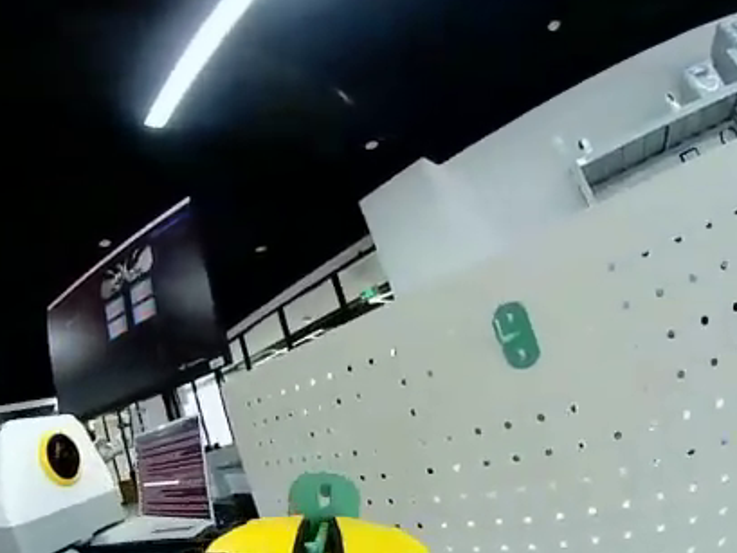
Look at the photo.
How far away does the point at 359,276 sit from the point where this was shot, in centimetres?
Approx. 411.7 centimetres.
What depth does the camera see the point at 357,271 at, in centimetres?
Approx. 413.0 centimetres.
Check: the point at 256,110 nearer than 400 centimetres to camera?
Yes.
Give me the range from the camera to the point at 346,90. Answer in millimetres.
Approx. 2301 millimetres.
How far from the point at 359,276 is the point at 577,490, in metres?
Approx. 3.922 metres.
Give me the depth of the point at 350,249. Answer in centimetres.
Approx. 404.6 centimetres.
